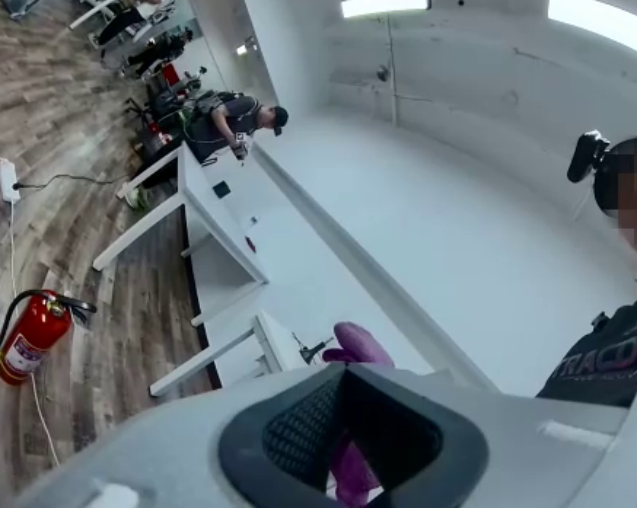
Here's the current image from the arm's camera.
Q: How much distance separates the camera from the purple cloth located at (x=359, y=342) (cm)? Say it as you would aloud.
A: Seventeen centimetres
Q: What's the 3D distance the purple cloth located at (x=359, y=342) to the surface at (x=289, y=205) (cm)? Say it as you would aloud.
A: Two hundred seventeen centimetres
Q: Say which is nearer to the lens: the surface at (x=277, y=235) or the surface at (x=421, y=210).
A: The surface at (x=421, y=210)
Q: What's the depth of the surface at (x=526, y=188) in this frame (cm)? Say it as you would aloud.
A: One hundred forty centimetres
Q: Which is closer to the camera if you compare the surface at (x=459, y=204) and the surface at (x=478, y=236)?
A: The surface at (x=478, y=236)
